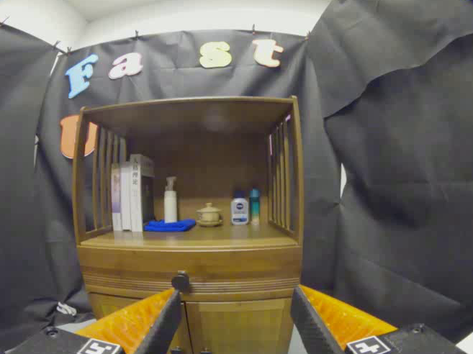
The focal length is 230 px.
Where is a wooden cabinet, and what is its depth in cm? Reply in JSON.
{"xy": [190, 254], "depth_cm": 49.3}
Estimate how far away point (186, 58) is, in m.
1.172
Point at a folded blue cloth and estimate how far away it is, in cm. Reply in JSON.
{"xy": [169, 227], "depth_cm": 70.6}
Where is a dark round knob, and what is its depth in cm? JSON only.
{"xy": [181, 281], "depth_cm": 46.5}
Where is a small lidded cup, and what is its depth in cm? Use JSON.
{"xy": [209, 214], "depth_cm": 78.1}
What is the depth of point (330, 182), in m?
1.194
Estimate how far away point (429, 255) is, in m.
0.511
